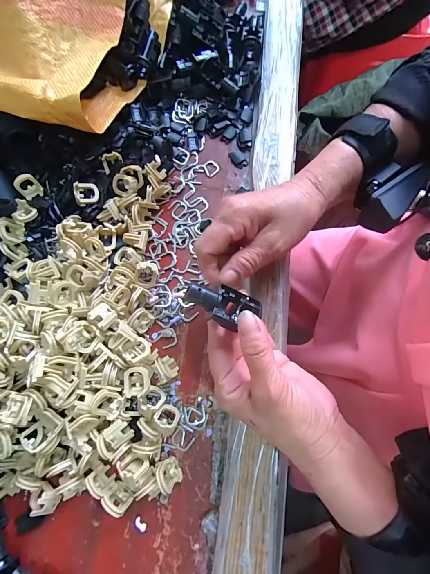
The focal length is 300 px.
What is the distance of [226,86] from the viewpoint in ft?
1.163

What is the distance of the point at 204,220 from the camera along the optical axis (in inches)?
12.85

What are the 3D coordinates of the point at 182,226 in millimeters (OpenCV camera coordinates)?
(-35, -65, 329)

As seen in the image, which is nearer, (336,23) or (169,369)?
(169,369)

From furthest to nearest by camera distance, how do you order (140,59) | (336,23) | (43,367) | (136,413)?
(336,23) > (140,59) > (136,413) > (43,367)

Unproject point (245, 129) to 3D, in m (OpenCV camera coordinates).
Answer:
(0.035, -0.182, 0.351)

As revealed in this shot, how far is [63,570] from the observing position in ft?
0.839

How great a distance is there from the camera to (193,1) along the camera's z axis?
34.5 cm

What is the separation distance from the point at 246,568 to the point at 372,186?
32.0 centimetres

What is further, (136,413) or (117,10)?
(117,10)

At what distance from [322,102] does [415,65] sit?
0.350 meters

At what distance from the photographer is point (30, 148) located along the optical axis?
0.336 meters

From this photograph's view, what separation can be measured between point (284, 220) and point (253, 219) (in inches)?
0.92

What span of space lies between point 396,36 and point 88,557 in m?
0.950

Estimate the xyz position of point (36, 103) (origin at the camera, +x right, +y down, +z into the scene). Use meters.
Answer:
(-0.172, -0.176, 0.291)

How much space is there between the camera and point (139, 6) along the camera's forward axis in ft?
1.149

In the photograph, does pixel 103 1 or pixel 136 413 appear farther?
pixel 103 1

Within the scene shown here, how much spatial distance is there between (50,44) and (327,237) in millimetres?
386

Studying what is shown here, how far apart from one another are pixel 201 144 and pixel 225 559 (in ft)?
1.306

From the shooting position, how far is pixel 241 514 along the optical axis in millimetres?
243

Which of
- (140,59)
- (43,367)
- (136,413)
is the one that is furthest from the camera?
(140,59)

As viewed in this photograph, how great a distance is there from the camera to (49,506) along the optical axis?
26.1 cm

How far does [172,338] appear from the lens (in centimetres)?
30.0
